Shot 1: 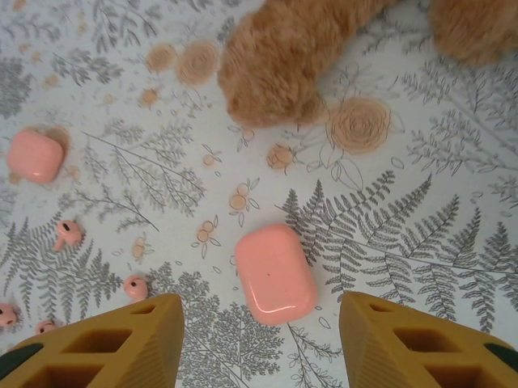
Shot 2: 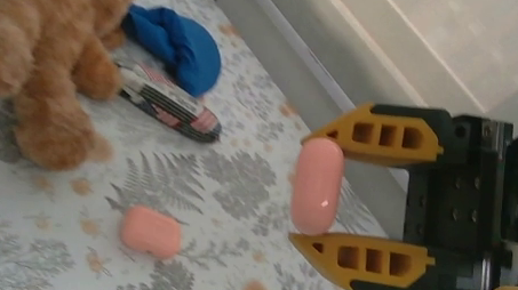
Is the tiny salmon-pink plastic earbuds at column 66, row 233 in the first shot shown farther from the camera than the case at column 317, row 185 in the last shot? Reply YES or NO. YES
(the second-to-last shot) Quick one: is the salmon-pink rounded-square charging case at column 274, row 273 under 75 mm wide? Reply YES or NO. YES
